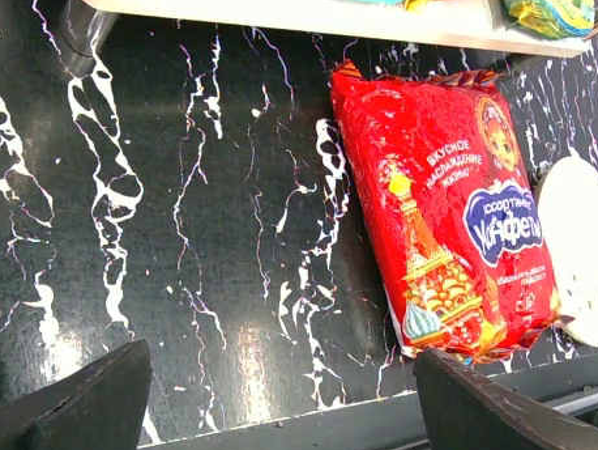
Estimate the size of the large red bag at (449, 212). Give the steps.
Actual size: about 21.2 cm
Edges: (413, 82), (491, 359)
Size in the image = sqrt((491 - 413)^2 + (359 - 82)^2) = 288 px
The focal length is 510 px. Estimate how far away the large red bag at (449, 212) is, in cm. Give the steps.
Depth = focal length * actual size / size in the image = 510 * 21.2 / 288 = 37.5 cm
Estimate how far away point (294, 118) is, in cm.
34.8
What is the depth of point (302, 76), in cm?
35.8
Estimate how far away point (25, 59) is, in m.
0.25
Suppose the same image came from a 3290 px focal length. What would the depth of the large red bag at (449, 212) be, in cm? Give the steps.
Depth = focal length * actual size / size in the image = 3290 * 21.2 / 288 = 242.2 cm
